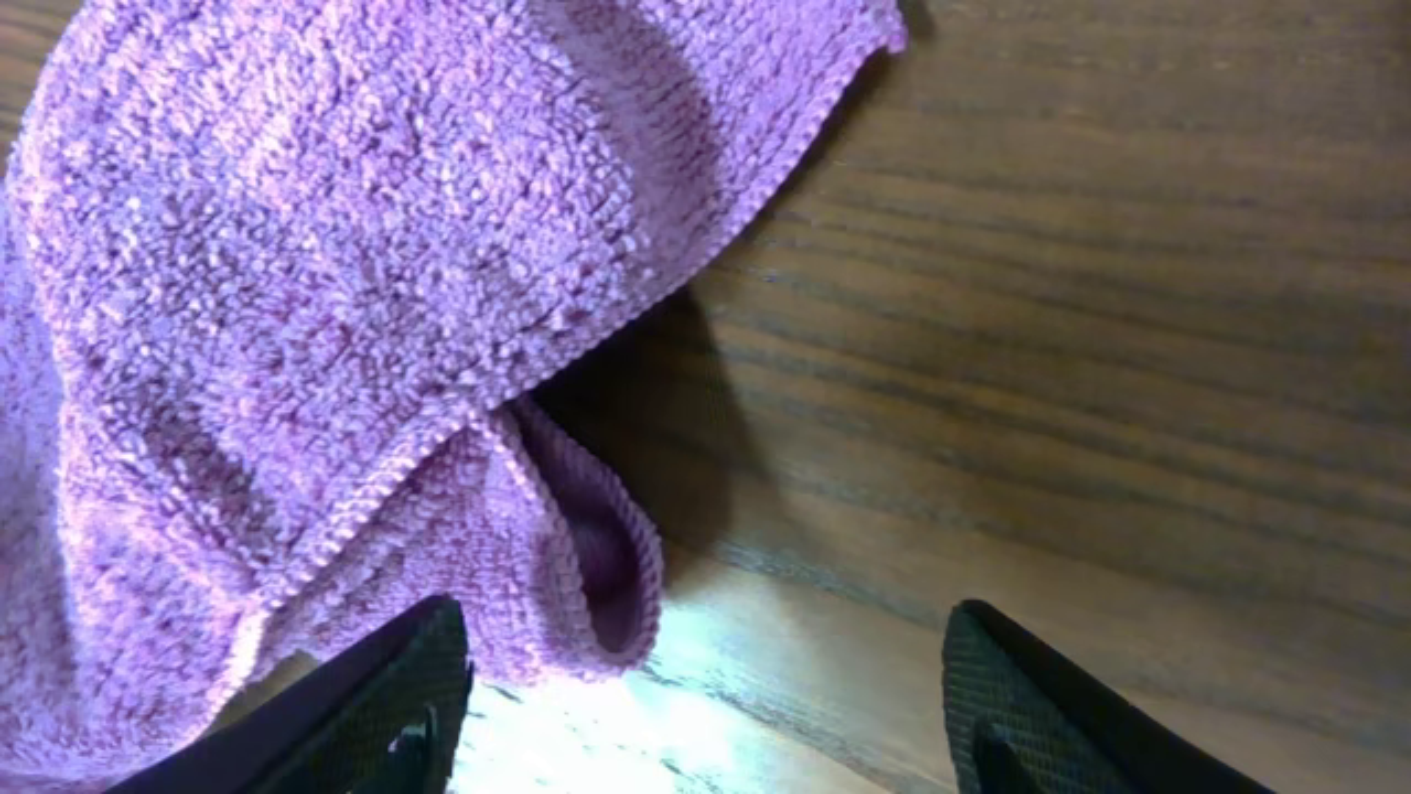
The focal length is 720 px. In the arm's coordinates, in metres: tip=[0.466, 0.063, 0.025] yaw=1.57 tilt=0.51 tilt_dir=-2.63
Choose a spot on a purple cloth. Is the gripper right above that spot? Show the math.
Purple cloth: at (360, 197)
Where the gripper would land: (751, 589)
Error right in the image ≈ -0.052 m
Error up in the image ≈ 0.063 m
Image right, in the arm's axes = (cos(yaw), sin(yaw)) = (cos(1.57), sin(1.57)) = (0.001, 1.000)
Image up, in the arm's axes = (-sin(yaw), cos(yaw)) = (-1.000, 0.001)
Move = error right * image right + error up * image up = -0.052 * (0.001, 1.000) + 0.063 * (-1.000, 0.001) = (-0.063, -0.052) m
New position = tip + move = (0.466, 0.063) + (-0.063, -0.052) = (0.403, 0.011) m
Length of the move = sqrt((-0.063)^2 + (-0.052)^2) = 0.082 m
Lined up (within 0.02 m)? 0.082 >= 0.02, so no
